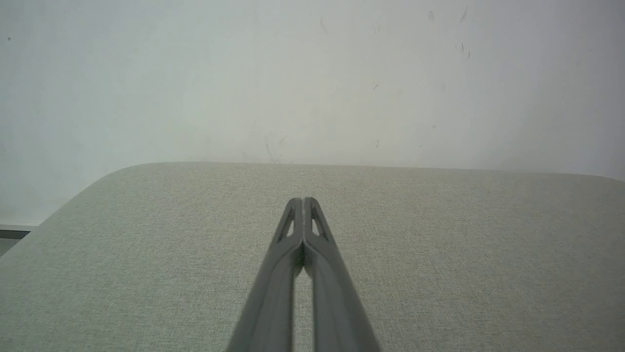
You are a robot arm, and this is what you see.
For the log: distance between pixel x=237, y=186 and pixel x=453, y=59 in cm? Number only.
49.0
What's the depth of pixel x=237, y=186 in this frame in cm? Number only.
36.5
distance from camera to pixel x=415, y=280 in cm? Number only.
21.3
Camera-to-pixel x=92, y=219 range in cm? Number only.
29.3
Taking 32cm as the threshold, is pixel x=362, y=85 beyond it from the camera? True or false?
True
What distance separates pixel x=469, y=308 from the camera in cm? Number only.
19.2
